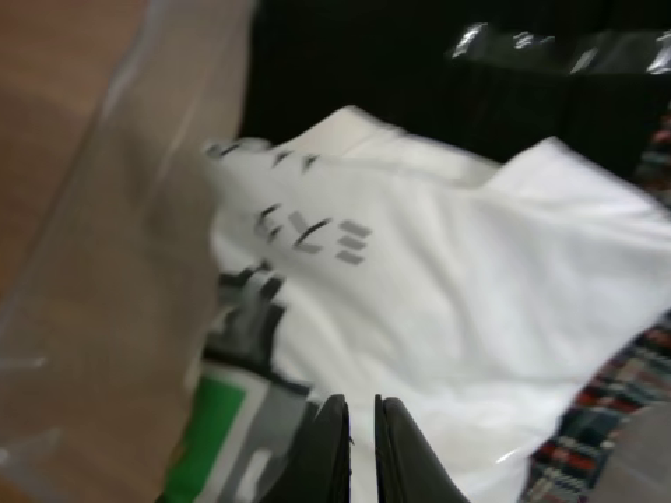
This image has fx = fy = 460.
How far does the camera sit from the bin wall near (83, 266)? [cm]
34.8 centimetres

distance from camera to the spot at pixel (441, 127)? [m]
0.164 metres

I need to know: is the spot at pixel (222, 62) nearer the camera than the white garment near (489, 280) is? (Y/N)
N

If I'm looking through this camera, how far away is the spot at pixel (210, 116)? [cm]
34.2 centimetres

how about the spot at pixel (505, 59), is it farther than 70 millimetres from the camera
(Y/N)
Y

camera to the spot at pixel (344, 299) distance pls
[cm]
16.5 centimetres

